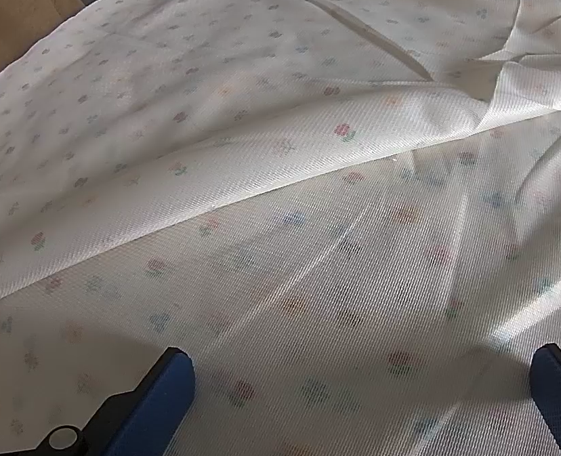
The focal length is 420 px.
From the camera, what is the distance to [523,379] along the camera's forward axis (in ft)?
0.33

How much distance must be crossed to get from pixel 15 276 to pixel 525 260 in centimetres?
19.2

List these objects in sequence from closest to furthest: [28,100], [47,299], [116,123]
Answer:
[47,299], [116,123], [28,100]

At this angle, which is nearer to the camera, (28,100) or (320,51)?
(320,51)

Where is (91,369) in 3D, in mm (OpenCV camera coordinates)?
(-66, 46, 125)

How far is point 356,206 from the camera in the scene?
0.15 m

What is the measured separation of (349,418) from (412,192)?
83mm

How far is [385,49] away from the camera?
0.680 ft

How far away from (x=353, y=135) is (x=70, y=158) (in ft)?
0.47

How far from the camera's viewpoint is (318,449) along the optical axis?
0.330 ft

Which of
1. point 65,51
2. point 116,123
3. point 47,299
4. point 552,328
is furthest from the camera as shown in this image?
point 65,51

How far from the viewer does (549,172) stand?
5.56 inches

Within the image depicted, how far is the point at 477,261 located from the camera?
0.12 meters

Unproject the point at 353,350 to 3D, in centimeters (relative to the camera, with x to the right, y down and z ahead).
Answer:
(2.0, 3.6, 11.6)

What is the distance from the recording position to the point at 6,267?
0.14 meters

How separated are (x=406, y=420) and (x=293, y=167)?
0.09 meters

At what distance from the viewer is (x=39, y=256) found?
14.2 cm

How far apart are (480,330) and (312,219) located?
0.07 m

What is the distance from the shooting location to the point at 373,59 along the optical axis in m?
0.20

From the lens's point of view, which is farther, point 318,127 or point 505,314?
point 318,127

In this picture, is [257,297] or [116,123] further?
[116,123]

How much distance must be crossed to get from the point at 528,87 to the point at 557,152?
0.118ft

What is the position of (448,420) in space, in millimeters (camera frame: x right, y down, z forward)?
(44, 53, 98)
